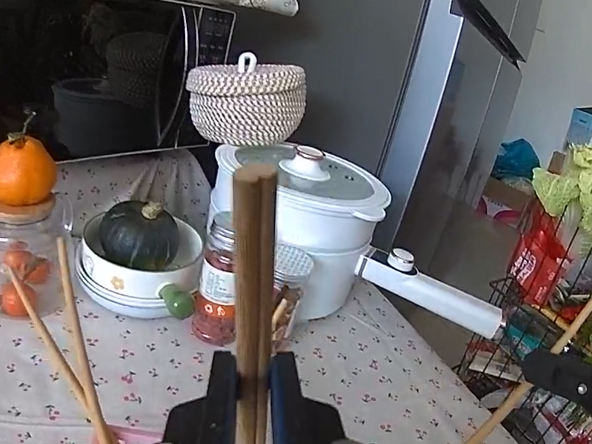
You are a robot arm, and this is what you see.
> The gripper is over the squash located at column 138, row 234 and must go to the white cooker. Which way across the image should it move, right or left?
right
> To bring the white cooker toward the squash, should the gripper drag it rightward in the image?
no
